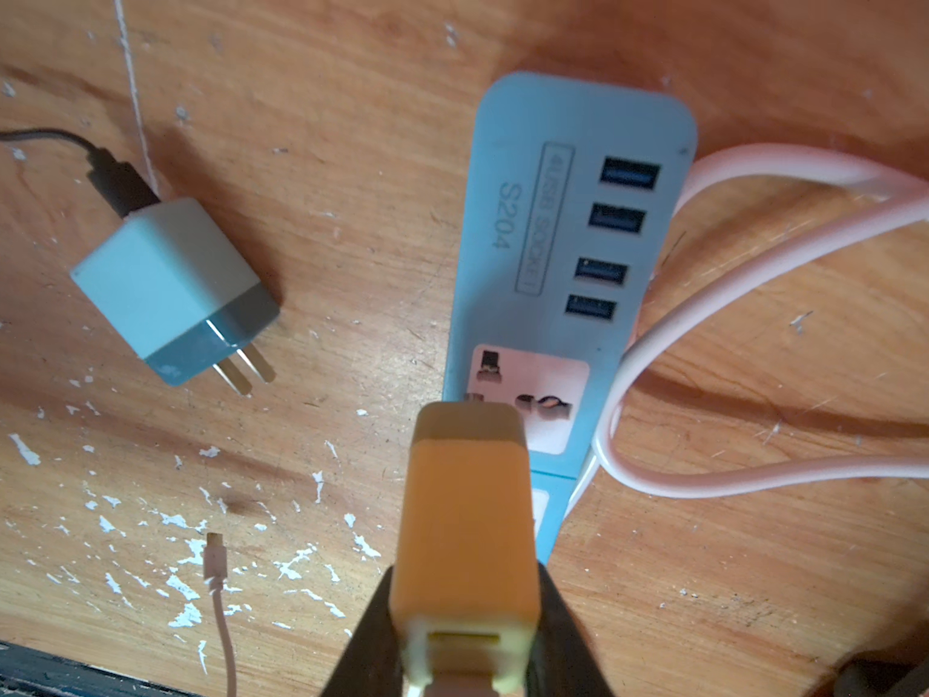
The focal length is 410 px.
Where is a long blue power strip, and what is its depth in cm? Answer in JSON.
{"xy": [581, 153], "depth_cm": 9.2}
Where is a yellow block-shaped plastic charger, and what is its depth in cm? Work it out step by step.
Position in the image: (464, 589)
Edge pixels: (398, 539), (534, 551)
Size in the image = √((534 - 398)² + (551 - 539)²) = 137 px
Physical size ≈ 2.5 cm
Distance from the camera = focal length · physical size / size in the image = 410 · 2.5 / 137 = 7.5 cm
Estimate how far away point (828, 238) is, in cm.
10.8
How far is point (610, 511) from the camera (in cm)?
18.7
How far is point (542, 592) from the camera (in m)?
0.083
